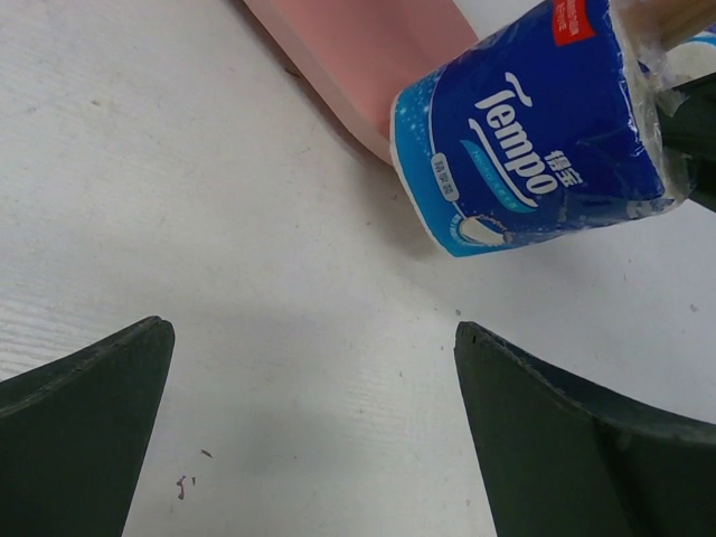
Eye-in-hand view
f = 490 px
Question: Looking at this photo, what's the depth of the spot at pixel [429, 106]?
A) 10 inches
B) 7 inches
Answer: A

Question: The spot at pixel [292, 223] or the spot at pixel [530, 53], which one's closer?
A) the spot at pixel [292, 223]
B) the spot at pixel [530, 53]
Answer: B

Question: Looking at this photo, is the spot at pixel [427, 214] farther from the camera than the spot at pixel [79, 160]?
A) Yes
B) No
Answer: A

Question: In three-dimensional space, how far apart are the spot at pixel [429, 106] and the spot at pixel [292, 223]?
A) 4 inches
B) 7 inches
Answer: A

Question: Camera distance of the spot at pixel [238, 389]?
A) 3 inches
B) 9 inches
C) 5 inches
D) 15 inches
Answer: B

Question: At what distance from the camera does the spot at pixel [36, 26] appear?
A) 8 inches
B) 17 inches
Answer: A

